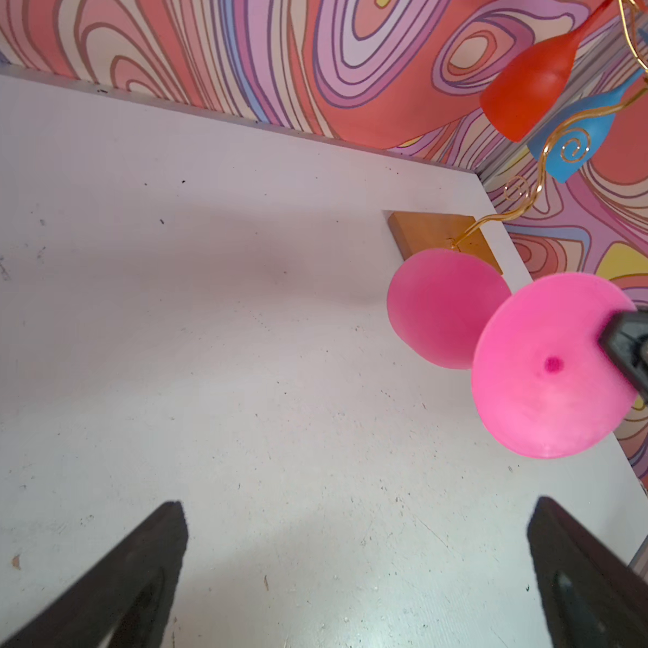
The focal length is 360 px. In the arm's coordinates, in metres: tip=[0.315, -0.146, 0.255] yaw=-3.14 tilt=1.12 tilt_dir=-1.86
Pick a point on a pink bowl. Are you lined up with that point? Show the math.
Pink bowl: pixel (552, 393)
Going straight down, the gripper lands at: (181, 555)
Offset right in the image ≈ 0.093 m
Offset up in the image ≈ 0.049 m
Image right, in the arm's axes = (cos(yaw), sin(yaw)) = (cos(-3.14), sin(-3.14)) = (-1.000, -0.002)
Image up, in the arm's axes = (-sin(yaw), cos(yaw)) = (0.002, -1.000)
Move = offset right × image right + offset up × image up = 0.093 × (-1.000, -0.002) + 0.049 × (0.002, -1.000) = (-0.093, -0.049) m
New position = tip + move = (0.315, -0.146) + (-0.093, -0.049) = (0.222, -0.195) m
Length of the move = √((-0.093)² + (-0.049)²) = 0.105 m
Lined up (within 0.02 m)? 0.105 ≥ 0.02, so no
